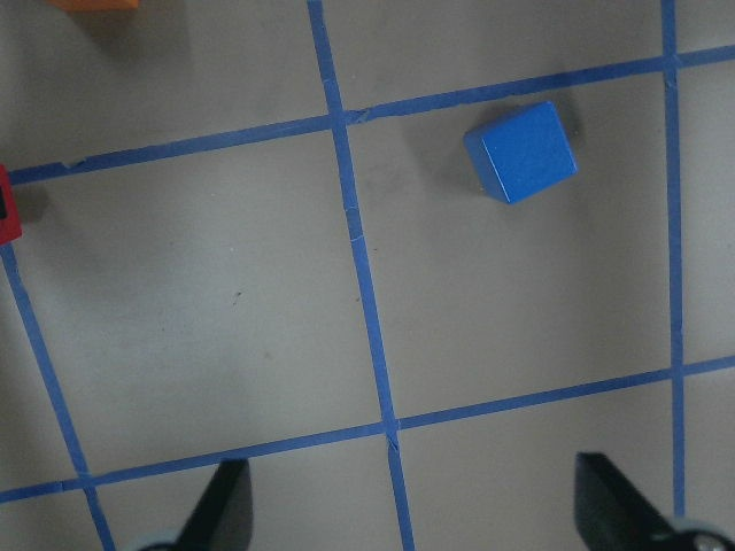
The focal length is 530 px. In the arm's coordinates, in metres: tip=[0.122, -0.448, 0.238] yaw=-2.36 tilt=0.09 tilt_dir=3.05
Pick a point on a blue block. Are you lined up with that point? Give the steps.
Blue block: at (521, 155)
Where the gripper would land: (367, 295)
Gap right in the picture ≈ 0.095 m
Gap up in the picture ≈ 0.099 m
Picture right, in the arm's axes = (cos(yaw), sin(yaw)) = (cos(-2.36), sin(-2.36)) = (-0.710, -0.704)
Picture up, in the arm's axes = (-sin(yaw), cos(yaw)) = (0.704, -0.710)
Move = gap right · picture right + gap up · picture up = 0.095 · (-0.710, -0.704) + 0.099 · (0.704, -0.710) = (0.002, -0.137) m
New position = tip + move = (0.122, -0.448) + (0.002, -0.137) = (0.124, -0.585) m
Length of the move = √(0.002² + (-0.137)²) = 0.137 m
Lined up (within 0.02 m)? 0.137 ≥ 0.02, so no
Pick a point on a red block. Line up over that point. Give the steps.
Red block: at (12, 230)
Where the gripper would land: (367, 295)
Gap right in the picture ≈ -0.242 m
Gap up in the picture ≈ 0.057 m
Picture right, in the arm's axes = (cos(yaw), sin(yaw)) = (cos(-2.36), sin(-2.36)) = (-0.710, -0.704)
Picture up, in the arm's axes = (-sin(yaw), cos(yaw)) = (0.704, -0.710)
Move = gap right · picture right + gap up · picture up = -0.242 · (-0.710, -0.704) + 0.057 · (0.704, -0.710) = (0.212, 0.130) m
New position = tip + move = (0.122, -0.448) + (0.212, 0.130) = (0.334, -0.318) m
Length of the move = √(0.212² + 0.130²) = 0.249 m
Already lined up (within 0.02 m)? 0.249 ≥ 0.02, so no
